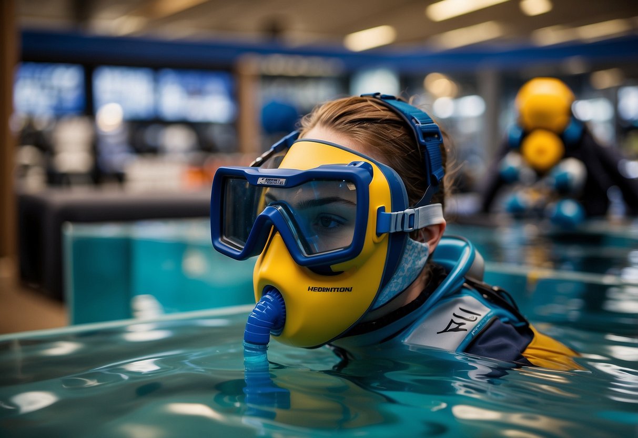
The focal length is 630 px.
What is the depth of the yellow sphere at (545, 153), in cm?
359.6
